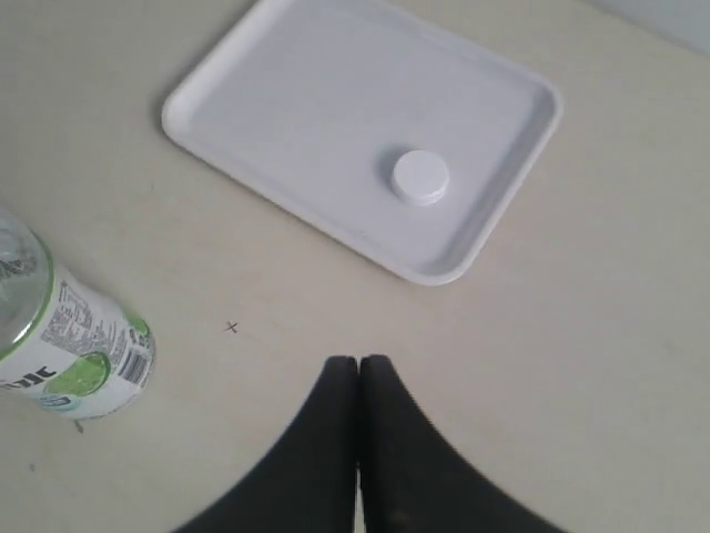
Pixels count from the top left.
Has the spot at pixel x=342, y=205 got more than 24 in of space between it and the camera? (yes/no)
no

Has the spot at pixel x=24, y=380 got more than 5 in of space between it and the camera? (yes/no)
yes

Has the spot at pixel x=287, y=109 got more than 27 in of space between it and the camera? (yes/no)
no

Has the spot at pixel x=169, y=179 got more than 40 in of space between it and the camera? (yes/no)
no

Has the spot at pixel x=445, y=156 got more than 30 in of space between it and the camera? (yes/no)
no

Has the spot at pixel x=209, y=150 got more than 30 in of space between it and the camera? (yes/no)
no

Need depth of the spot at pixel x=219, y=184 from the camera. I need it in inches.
about 16.1 in

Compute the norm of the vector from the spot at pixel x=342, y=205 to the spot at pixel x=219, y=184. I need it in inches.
about 3.7 in

